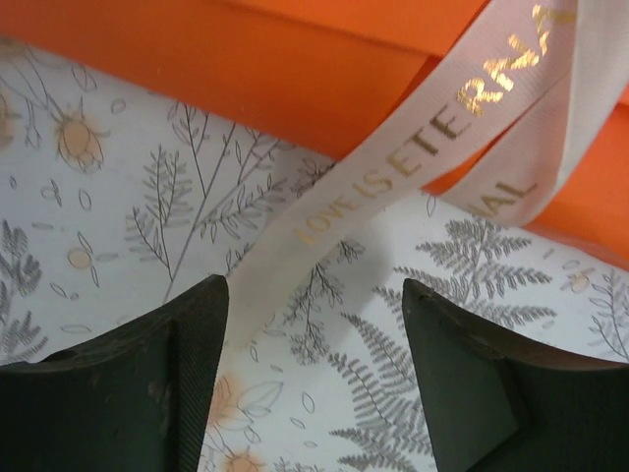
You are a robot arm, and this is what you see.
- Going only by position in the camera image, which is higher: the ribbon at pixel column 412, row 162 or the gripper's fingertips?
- The ribbon at pixel column 412, row 162 is higher in the camera image.
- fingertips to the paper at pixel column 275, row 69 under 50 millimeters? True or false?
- False.
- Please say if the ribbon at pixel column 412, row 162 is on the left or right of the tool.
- That's right.
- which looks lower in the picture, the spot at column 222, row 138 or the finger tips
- The finger tips are lower in the picture.
